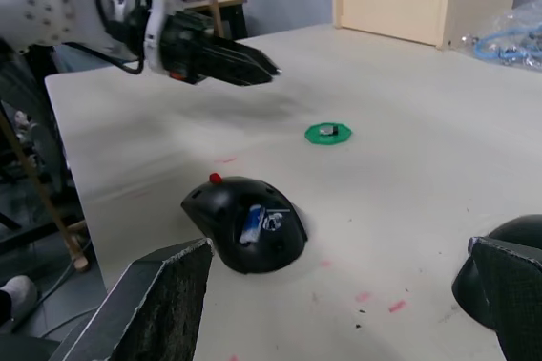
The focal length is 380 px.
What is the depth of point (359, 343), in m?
0.188
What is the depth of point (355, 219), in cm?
26.7
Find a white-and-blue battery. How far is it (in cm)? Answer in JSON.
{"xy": [251, 233], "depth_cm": 23.5}
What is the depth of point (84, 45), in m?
0.318
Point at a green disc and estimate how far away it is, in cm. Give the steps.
Position in the image: (315, 136)
Endpoints: (305, 133), (350, 133)
Span in the image = 350 - 305 = 45 px
Actual span ≈ 4.5 cm
Depth = focal length × actual span / span in the image = 380 × 4.5 / 45 = 38.0 cm
